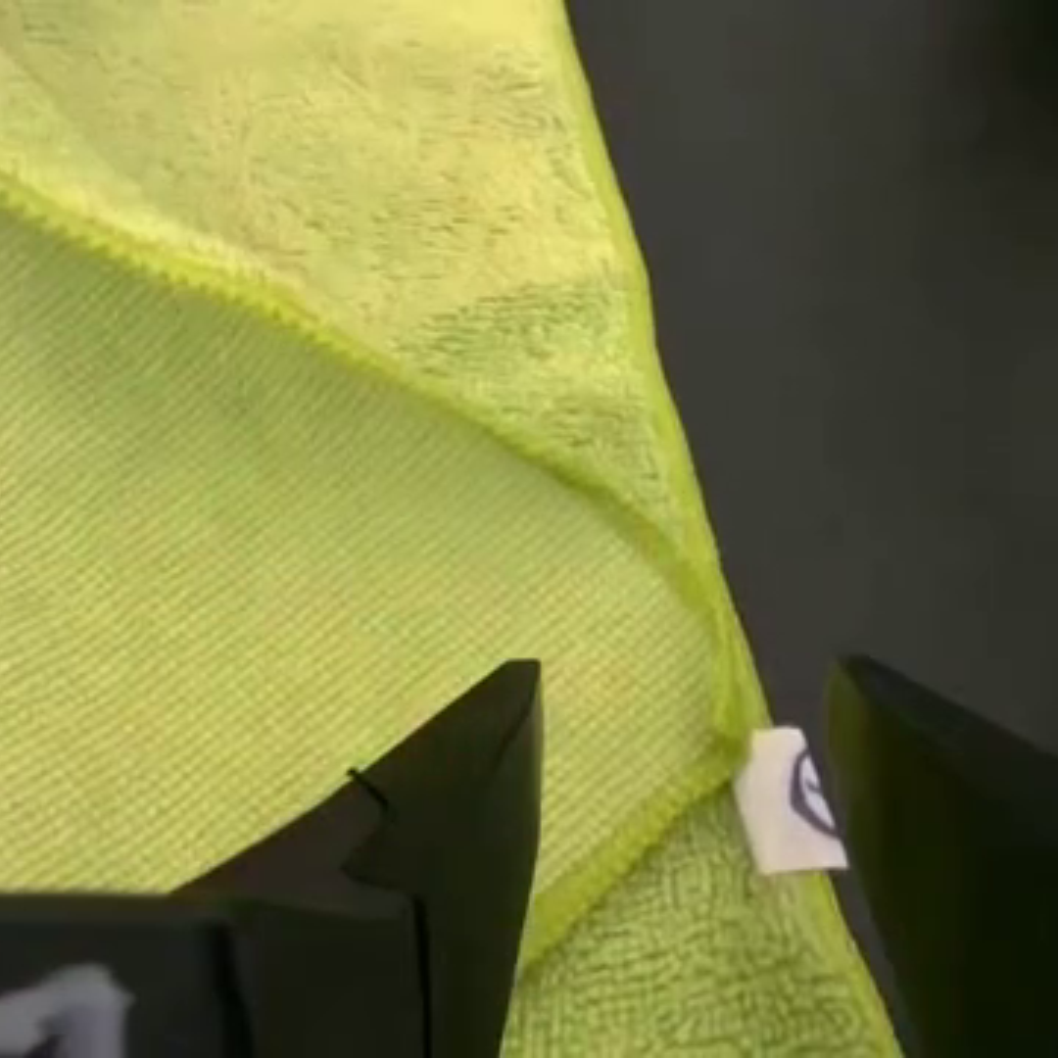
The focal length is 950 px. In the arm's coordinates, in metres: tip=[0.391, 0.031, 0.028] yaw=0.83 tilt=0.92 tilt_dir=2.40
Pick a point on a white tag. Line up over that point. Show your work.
White tag: pixel (783, 806)
Spot straight below the gripper: (666, 782)
Gap right in the image ≈ 0.017 m
Gap up in the image ≈ -0.002 m
Image right, in the arm's axes = (cos(yaw), sin(yaw)) = (cos(0.83), sin(0.83)) = (0.675, 0.738)
Image up, in the arm's axes = (-sin(yaw), cos(yaw)) = (-0.738, 0.675)
Move = gap right · image right + gap up · image up = 0.017 · (0.675, 0.738) + (-0.002) · (-0.738, 0.675) = (0.013, 0.011) m
New position = tip + move = (0.391, 0.031) + (0.013, 0.011) = (0.404, 0.042) m
Length of the move = √(0.013² + 0.011²) = 0.017 m
Lined up before the move (within 0.02 m)? 0.017 < 0.02, so yes
